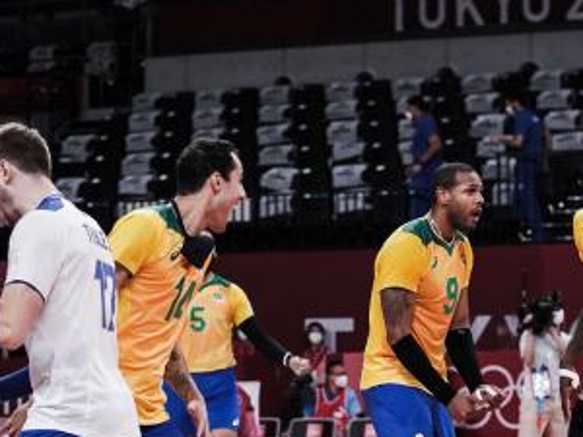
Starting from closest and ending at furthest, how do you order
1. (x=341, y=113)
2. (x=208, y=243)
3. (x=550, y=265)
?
(x=208, y=243) → (x=550, y=265) → (x=341, y=113)

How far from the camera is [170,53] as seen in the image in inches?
1314

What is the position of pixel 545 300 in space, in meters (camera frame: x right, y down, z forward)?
(2.77, 0.89, 21.44)

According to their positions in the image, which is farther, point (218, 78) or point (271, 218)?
point (218, 78)

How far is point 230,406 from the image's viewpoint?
569 inches

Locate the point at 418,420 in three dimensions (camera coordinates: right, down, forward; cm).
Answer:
(65, 103, 999)

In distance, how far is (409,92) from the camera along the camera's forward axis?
29229 millimetres

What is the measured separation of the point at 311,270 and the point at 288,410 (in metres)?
2.45

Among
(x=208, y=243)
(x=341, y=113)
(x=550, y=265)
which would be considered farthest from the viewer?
(x=341, y=113)

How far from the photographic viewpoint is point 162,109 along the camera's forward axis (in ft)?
101

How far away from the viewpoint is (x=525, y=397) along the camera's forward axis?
20477 mm

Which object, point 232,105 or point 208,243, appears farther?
point 232,105

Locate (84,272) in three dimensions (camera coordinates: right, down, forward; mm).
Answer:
(-715, 188, 6789)

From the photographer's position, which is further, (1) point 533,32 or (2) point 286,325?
(1) point 533,32

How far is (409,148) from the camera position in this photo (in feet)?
86.1

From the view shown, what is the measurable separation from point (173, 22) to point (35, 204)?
1056 inches

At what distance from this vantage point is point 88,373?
677 cm

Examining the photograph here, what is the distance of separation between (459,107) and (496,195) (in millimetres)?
2697

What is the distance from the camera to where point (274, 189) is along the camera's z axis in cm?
2703

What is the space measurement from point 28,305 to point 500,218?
18792 millimetres

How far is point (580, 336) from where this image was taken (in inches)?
395

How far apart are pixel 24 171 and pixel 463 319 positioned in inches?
157

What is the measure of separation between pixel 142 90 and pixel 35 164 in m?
27.0
